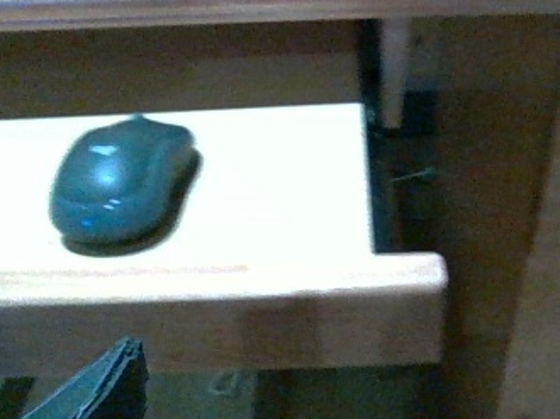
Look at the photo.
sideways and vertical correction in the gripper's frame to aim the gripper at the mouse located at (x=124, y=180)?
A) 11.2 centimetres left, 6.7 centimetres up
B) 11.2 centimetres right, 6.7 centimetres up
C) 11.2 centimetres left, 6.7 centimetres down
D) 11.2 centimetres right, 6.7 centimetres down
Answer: C
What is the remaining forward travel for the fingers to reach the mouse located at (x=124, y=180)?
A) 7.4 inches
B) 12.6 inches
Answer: A
